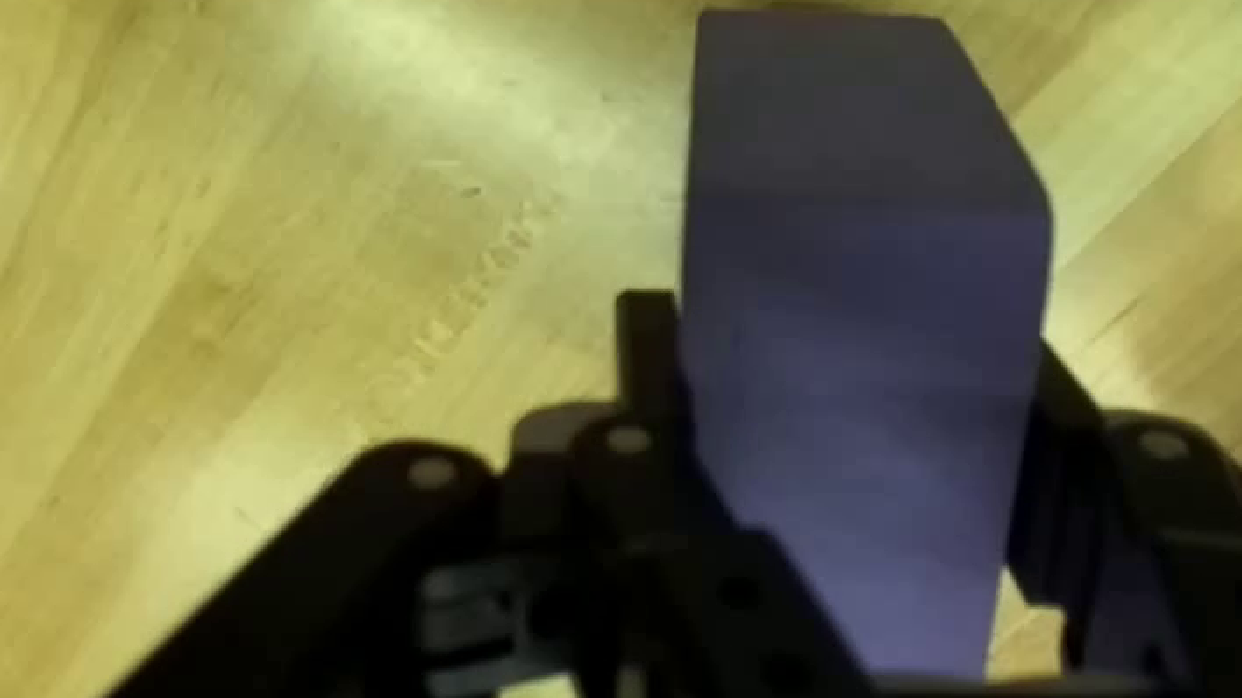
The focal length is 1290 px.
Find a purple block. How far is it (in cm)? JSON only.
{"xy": [869, 328], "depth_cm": 13.1}
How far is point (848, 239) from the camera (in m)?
0.129
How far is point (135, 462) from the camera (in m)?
0.282
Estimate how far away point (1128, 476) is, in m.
0.122
